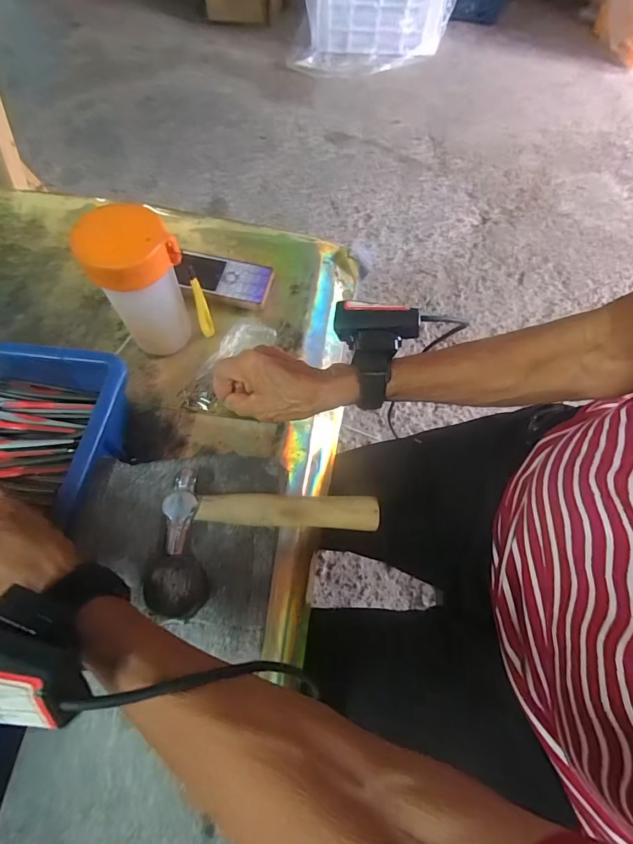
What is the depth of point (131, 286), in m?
0.35
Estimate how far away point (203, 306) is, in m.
0.40
